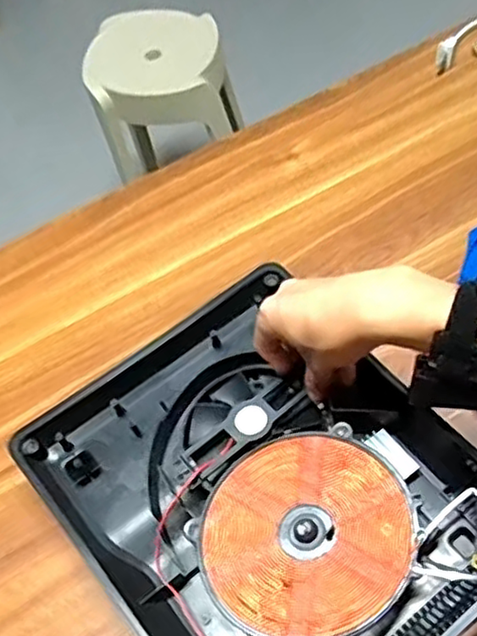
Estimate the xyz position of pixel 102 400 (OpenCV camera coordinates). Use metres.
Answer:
(-0.112, 0.074, 0.577)

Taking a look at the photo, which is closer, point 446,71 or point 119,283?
point 119,283

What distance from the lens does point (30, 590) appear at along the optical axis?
526 mm

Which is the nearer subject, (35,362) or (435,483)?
(435,483)

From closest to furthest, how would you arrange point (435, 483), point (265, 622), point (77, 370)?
1. point (265, 622)
2. point (435, 483)
3. point (77, 370)

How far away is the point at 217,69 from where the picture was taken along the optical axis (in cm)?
155.9

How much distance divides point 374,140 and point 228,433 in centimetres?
41.5

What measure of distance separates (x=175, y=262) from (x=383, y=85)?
340 millimetres

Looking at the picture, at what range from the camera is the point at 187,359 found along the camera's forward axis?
0.585 metres

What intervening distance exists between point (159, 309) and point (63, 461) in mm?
180

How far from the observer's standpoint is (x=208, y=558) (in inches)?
18.02

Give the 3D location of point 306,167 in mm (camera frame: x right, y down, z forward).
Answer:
(78, -160, 754)

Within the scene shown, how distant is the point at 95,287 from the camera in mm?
706

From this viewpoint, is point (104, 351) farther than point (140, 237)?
No

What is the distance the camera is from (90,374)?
2.093 ft

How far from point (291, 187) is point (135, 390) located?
0.961 feet

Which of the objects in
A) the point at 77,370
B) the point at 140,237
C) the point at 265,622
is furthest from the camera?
the point at 140,237

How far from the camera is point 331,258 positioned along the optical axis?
667mm

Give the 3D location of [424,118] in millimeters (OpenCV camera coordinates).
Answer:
(215, -223, 771)

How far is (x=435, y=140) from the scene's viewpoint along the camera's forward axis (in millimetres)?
745

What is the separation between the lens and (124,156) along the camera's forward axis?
1495mm

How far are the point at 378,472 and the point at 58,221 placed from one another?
0.477 m

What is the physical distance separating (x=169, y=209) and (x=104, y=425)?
275 millimetres
